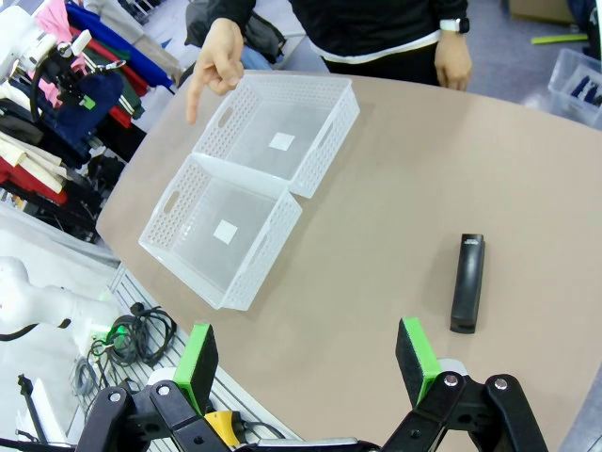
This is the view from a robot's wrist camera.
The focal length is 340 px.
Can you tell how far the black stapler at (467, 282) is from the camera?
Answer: Approximately 36.2cm.
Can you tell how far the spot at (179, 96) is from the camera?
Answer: Approximately 97.6cm.
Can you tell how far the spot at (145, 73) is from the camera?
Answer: Approximately 162.2cm.
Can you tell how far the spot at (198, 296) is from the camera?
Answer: Approximately 60.8cm.
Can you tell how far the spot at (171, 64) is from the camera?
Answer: Approximately 223.5cm.
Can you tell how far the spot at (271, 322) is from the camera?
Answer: Approximately 51.3cm.
